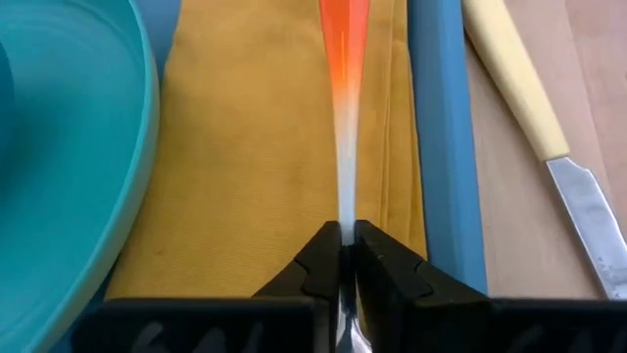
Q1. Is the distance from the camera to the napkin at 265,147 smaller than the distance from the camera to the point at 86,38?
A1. Yes.

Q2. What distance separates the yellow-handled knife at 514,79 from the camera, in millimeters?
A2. The distance from the camera to the yellow-handled knife at 514,79 is 137 mm.

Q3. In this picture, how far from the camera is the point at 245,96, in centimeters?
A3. The distance between the lens and the point at 245,96 is 14.5 cm.

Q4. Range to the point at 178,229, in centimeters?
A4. From the viewpoint of this photo, the point at 178,229 is 12.7 cm away.

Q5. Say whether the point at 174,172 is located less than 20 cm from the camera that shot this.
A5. Yes.

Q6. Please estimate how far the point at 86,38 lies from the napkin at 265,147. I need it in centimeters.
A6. Going straight from the point at 86,38 to the napkin at 265,147 covers 11.2 cm.

